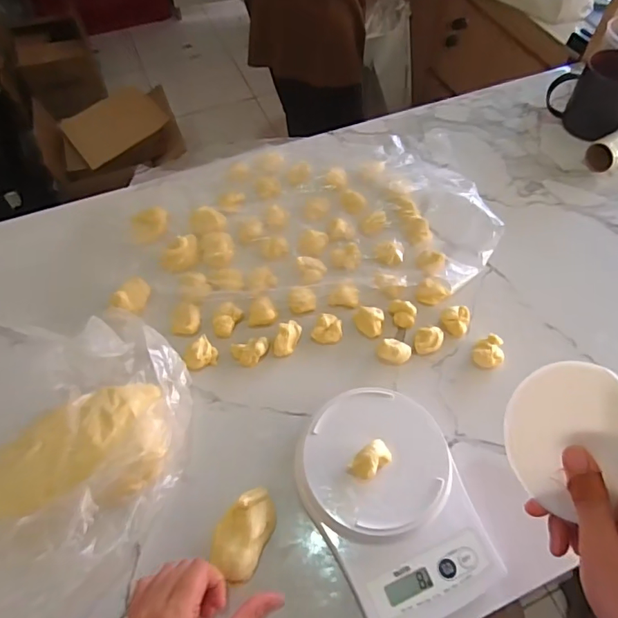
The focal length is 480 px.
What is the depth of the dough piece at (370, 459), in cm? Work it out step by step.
Edges: (350, 474), (385, 444)
Physical size: about 4.0 cm
Size in the image = sqrt((385 - 350)^2 + (474 - 444)^2) = 46 px
Depth = focal length * physical size / size in the image = 480 * 4.0 / 46 = 41.7 cm
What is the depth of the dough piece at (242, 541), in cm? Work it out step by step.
Edges: (264, 488), (223, 576)
Physical size: about 8.2 cm
Size in the image = sqrt((264 - 223)^2 + (576 - 488)^2) = 97 px
Depth = focal length * physical size / size in the image = 480 * 8.2 / 97 = 40.6 cm
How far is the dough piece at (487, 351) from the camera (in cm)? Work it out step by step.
Edges: (489, 333), (489, 369)
Physical size: about 3.8 cm
Size in the image = 369 - 333 = 36 px
Depth = focal length * physical size / size in the image = 480 * 3.8 / 36 = 50.7 cm
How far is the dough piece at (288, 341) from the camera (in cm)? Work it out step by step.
Edges: (293, 319), (280, 357)
Physical size: about 4.3 cm
Size in the image = sqrt((293 - 280)^2 + (357 - 319)^2) = 40 px
Depth = focal length * physical size / size in the image = 480 * 4.3 / 40 = 51.6 cm
